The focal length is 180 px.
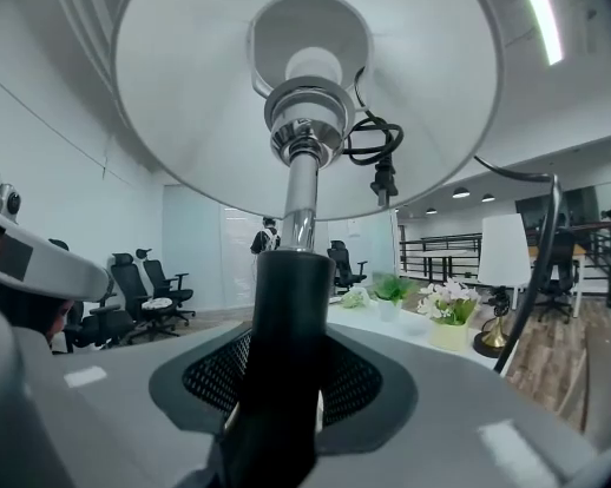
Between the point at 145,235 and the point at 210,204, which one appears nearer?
the point at 145,235

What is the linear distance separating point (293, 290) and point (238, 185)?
0.377 ft

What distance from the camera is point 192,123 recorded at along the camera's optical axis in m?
0.107

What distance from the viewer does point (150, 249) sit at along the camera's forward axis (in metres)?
2.142

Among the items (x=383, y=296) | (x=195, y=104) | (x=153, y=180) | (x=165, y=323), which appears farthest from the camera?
(x=153, y=180)

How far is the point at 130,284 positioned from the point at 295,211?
2475mm

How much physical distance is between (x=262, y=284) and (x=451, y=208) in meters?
5.222

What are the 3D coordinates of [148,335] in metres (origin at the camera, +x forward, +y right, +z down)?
(1.509, -1.804, 1.105)

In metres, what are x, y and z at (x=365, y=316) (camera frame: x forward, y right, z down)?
(0.745, 0.263, 0.317)

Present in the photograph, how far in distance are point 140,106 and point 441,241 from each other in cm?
491.1

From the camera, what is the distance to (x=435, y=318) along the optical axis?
0.456 m

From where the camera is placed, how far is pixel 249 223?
3.143 meters

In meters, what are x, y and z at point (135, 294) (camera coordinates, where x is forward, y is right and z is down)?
(1.509, -1.946, 0.612)

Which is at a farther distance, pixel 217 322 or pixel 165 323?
pixel 217 322

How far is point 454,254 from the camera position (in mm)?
2752

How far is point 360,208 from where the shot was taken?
0.160m

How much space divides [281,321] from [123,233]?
2.766 m

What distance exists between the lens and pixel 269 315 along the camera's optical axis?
81 millimetres

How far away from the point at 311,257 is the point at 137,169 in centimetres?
343.7

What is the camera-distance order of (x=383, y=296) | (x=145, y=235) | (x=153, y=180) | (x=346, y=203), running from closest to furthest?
1. (x=346, y=203)
2. (x=383, y=296)
3. (x=145, y=235)
4. (x=153, y=180)

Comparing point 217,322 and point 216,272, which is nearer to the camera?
point 217,322

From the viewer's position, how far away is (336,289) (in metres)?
3.284

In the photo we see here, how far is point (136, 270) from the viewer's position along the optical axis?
5.476 feet
